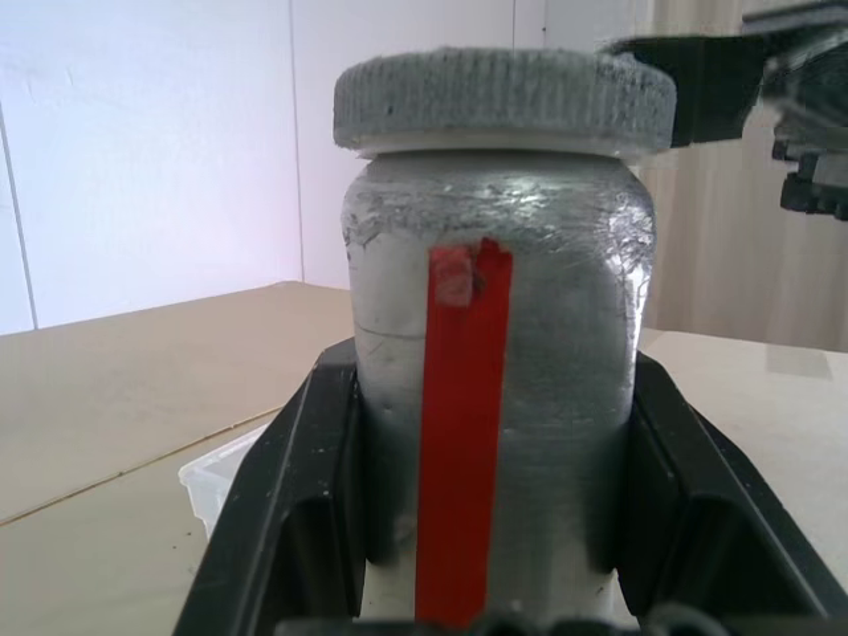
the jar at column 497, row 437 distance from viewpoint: 63 millimetres.
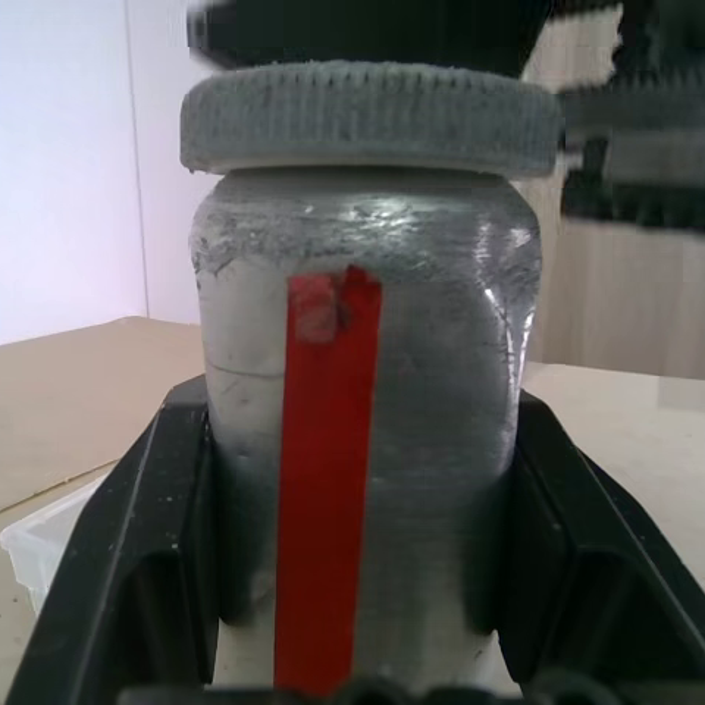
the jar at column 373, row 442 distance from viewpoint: 62 millimetres.
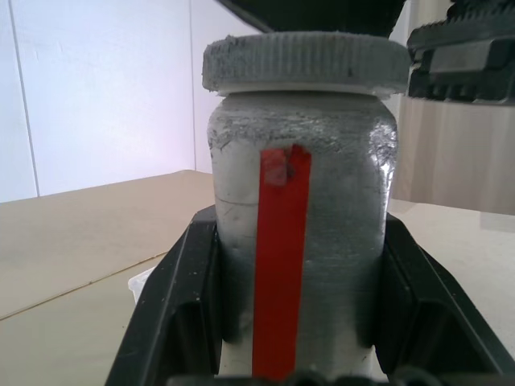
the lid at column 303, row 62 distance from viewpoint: 57 millimetres.
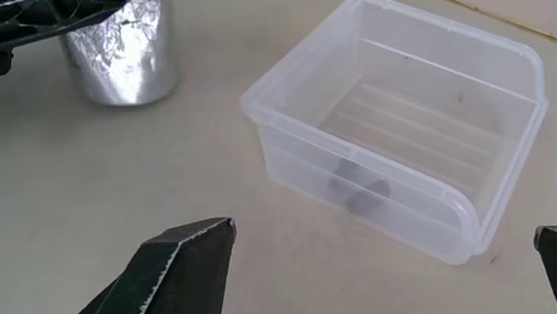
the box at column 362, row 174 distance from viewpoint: 199 millimetres.
